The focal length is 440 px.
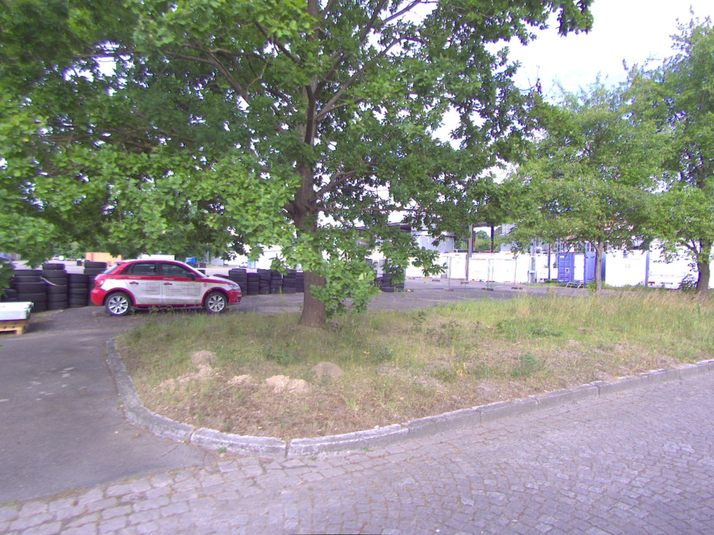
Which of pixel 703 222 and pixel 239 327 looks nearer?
pixel 239 327

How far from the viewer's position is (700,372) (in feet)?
23.8

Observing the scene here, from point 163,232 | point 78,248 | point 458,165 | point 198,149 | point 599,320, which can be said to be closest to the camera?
point 163,232

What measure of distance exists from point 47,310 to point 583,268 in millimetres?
37028

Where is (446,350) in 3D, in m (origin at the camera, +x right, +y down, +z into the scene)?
(1.38, 1.23, 6.79)

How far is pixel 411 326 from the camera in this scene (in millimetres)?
8910

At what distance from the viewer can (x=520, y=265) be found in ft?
139

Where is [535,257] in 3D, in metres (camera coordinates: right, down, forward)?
(17.49, -0.88, 43.70)

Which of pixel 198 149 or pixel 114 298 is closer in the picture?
pixel 198 149

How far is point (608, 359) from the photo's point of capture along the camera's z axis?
6.74 meters

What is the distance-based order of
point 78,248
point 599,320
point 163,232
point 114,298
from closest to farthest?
point 163,232
point 78,248
point 599,320
point 114,298

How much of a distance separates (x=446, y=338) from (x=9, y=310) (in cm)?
822

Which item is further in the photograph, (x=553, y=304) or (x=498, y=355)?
(x=553, y=304)

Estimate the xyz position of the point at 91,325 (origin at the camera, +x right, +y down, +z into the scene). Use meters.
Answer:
(-5.79, 1.22, 9.38)

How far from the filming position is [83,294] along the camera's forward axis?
12672mm

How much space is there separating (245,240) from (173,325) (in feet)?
19.2

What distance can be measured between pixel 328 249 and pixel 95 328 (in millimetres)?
6393

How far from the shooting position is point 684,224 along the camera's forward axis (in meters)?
15.7

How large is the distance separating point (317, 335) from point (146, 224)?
4.07m

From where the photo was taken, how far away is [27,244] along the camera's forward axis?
3.42 m

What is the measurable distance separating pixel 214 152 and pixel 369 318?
5.86 metres

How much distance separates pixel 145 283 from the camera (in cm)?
1138

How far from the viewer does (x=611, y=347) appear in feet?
24.2
